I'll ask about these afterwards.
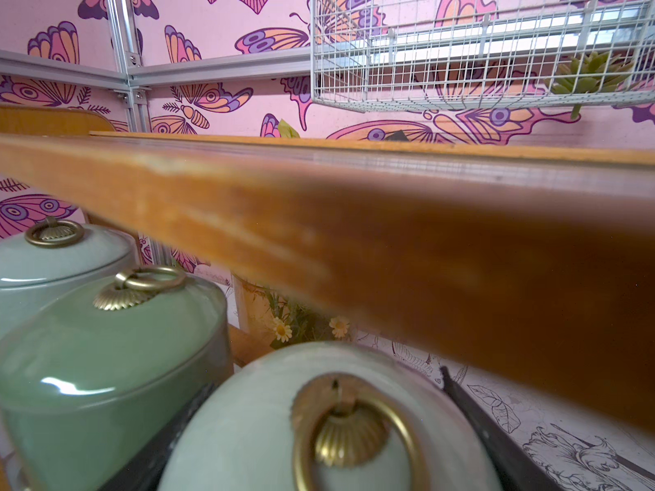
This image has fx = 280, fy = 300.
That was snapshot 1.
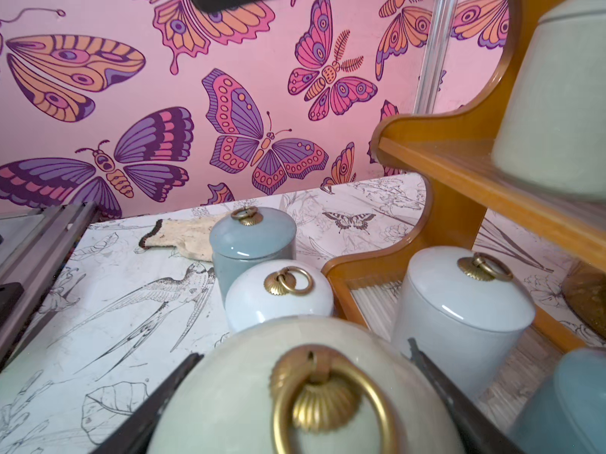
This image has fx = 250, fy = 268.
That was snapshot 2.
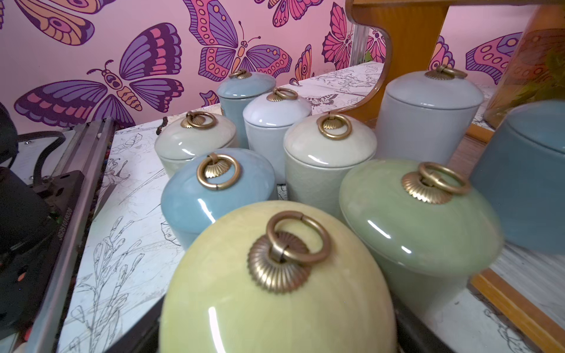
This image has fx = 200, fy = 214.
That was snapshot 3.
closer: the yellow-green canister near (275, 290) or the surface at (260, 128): The yellow-green canister near (275, 290).
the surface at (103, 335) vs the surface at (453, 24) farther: The surface at (453, 24).
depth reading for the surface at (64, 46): 363 mm.
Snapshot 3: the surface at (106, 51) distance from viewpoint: 391 mm.
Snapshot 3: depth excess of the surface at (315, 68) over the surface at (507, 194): 501 mm.
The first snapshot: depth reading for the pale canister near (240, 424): 64 mm.
